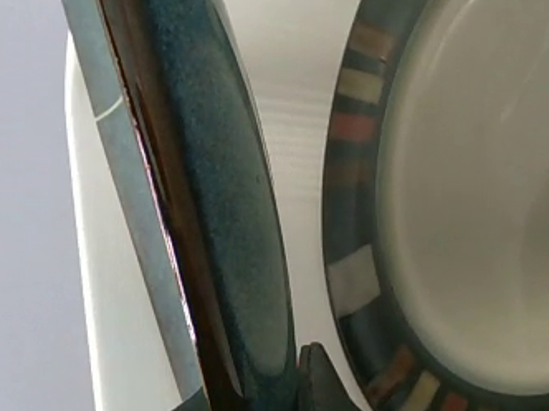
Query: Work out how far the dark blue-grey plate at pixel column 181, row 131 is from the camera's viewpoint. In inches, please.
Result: Approx. 3.0 in
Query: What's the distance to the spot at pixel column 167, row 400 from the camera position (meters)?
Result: Approx. 0.236 m
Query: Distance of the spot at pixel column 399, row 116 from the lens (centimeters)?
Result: Approx. 26.8 cm
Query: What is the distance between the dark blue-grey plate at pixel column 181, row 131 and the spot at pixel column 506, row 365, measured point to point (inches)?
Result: Approx. 6.3 in
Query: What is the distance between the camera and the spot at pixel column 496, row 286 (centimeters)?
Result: Approx. 21.1 cm
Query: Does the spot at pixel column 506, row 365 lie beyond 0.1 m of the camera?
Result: Yes
